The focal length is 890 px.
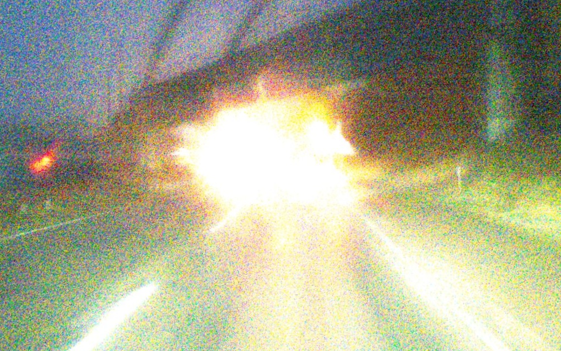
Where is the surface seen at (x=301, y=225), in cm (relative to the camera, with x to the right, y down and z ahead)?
(60, 137, 2550)

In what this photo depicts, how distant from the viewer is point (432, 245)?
48.0 feet

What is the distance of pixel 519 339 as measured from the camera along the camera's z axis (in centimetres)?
783

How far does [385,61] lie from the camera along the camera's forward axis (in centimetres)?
4661

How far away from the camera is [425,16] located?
33779mm

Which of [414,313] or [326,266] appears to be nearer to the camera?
[414,313]

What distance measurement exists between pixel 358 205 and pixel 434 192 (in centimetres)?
696

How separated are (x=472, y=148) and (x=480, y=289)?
110ft

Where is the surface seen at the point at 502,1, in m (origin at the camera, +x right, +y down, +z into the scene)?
(7.38, -5.49, 29.18)

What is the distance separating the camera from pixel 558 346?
7.02m

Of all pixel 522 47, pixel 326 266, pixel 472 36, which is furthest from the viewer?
pixel 472 36

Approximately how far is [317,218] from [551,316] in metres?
17.6

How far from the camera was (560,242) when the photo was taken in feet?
47.6

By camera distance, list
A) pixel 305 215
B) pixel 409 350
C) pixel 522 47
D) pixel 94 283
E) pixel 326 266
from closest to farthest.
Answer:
pixel 409 350, pixel 94 283, pixel 326 266, pixel 305 215, pixel 522 47

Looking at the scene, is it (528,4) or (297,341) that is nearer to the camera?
(297,341)

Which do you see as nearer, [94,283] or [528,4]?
[94,283]

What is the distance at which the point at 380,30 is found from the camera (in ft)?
123

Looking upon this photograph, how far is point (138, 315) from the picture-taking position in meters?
8.93

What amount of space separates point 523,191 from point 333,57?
25.4 metres

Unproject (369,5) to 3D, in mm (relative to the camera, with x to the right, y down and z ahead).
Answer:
(3568, -6458, 35308)

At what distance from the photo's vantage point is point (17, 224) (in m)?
19.2

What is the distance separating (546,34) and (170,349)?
79.1 feet

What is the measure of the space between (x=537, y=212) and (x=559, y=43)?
11698 millimetres
